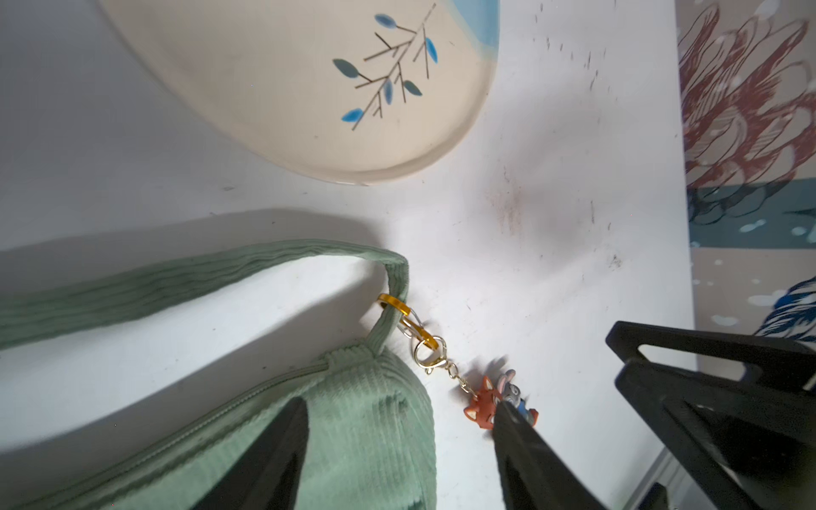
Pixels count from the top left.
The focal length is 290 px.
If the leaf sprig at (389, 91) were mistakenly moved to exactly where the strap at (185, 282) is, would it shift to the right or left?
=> left
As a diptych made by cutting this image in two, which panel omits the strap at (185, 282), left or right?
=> right
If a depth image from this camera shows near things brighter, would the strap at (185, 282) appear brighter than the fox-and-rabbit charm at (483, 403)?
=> yes
